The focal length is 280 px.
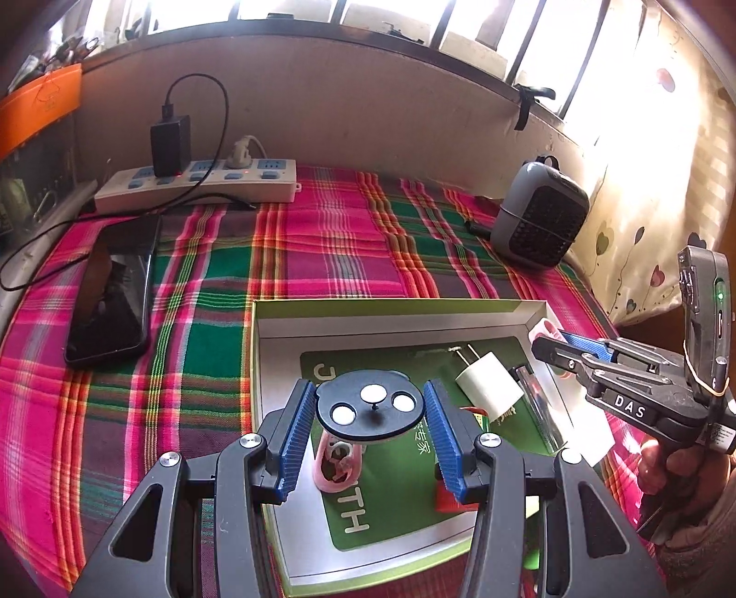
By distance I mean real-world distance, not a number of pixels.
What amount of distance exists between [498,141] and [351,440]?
48.9 centimetres

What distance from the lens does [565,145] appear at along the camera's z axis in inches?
14.75

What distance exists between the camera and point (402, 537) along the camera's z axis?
0.113m

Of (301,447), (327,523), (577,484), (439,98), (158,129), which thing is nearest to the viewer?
(577,484)

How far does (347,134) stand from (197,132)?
8.48 inches

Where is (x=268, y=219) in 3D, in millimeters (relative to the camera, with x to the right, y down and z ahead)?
(-97, -92, 256)

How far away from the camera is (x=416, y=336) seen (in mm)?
201

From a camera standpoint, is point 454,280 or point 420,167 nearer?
point 454,280

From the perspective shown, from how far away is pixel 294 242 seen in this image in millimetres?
242

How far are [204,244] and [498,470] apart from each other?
0.256 m

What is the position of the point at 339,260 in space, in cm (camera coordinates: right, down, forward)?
(-2.4, -4.5, 24.2)

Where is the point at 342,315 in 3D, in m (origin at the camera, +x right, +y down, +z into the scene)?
(-0.016, 0.002, 0.173)

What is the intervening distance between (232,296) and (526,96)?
19.86 inches

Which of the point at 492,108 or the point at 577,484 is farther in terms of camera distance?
the point at 492,108

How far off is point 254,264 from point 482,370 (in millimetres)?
187

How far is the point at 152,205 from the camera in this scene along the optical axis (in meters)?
0.227

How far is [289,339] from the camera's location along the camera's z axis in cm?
17.6

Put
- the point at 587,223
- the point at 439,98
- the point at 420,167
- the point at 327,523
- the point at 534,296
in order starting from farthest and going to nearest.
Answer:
the point at 587,223 > the point at 420,167 > the point at 439,98 > the point at 534,296 > the point at 327,523

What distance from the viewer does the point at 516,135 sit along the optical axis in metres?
0.366

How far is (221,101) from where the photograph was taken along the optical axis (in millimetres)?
260

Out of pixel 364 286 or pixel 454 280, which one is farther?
pixel 454 280

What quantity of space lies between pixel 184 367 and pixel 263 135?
0.329 m

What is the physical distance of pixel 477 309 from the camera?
0.205m
